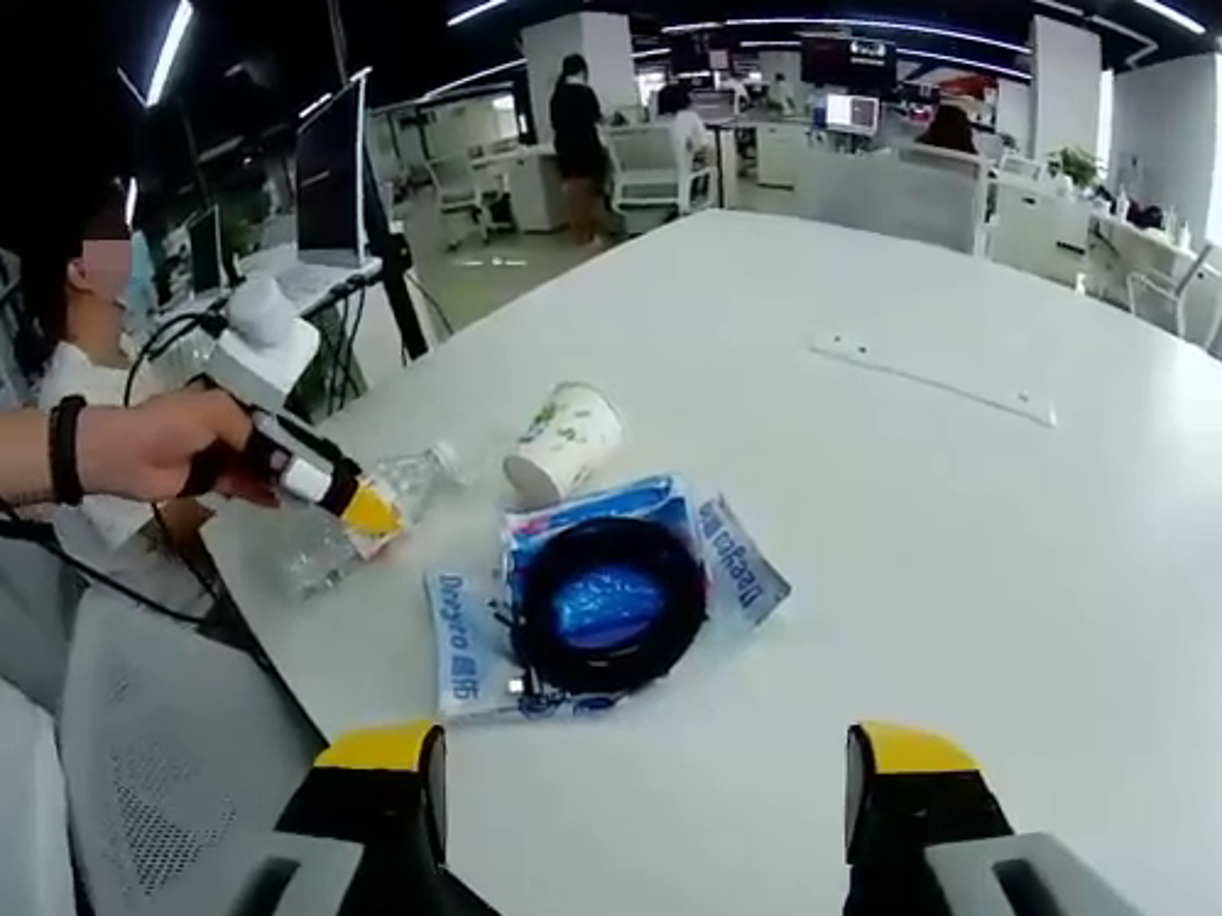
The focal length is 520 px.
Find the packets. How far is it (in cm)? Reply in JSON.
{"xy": [608, 601], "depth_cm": 30.1}
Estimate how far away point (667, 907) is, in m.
0.184
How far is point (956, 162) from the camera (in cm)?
142.1
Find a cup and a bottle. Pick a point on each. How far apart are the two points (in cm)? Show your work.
Cup: at (564, 442), depth ≈ 36.5 cm
Bottle: at (351, 527), depth ≈ 33.2 cm
Gap across the image ≈ 16.5 cm
Depth gap = 36.5 - 33.2 = 3.3 cm
Total distance = √(gap across the image² + depth gap²) = √(16.5² + 3.3²) = 16.8 cm
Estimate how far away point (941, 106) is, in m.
1.639
